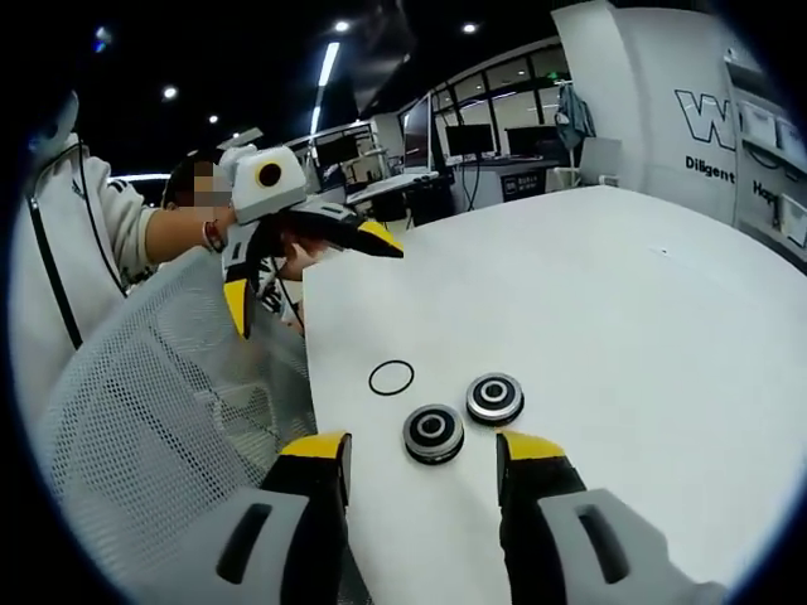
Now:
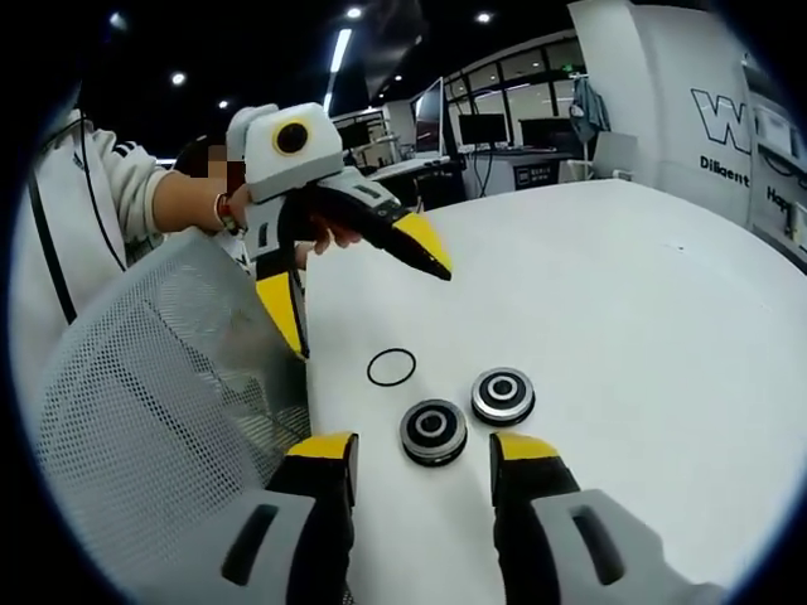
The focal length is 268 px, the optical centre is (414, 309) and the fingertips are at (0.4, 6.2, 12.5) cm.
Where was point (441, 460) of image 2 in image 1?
[442, 458]
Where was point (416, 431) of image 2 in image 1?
[418, 433]
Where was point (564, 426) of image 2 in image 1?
[561, 428]
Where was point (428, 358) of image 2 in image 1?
[425, 367]
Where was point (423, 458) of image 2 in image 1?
[424, 457]
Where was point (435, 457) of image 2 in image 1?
[436, 456]
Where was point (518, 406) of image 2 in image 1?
[509, 407]
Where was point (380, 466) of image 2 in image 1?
[383, 467]
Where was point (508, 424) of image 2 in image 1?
[501, 423]
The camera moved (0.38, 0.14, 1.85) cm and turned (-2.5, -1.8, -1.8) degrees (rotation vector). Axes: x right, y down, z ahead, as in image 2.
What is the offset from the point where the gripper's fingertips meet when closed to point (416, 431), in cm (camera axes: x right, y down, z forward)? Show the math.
Match in image 1: (418, 433)
Lens distortion: too large to triangulate
Depth by eye: about 15.3 cm
Right of the camera: about 0.1 cm
Down from the camera: about 7.5 cm
Offset = (right, down, depth) - fingertips = (0.1, 7.5, 15.3) - (0.4, 6.2, 12.5) = (-0.3, 1.3, 2.8) cm
Is that point where the fingertips would close? no
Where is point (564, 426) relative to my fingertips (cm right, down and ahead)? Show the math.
Match in image 1: (561, 428)
Lens distortion: too large to triangulate
Depth by eye: about 14.6 cm
Right of the camera: about 10.0 cm
Down from the camera: about 7.8 cm
Offset = (right, down, depth) - fingertips = (10.0, 7.8, 14.6) - (0.4, 6.2, 12.5) = (9.6, 1.6, 2.1) cm
Is that point where the fingertips would close? no
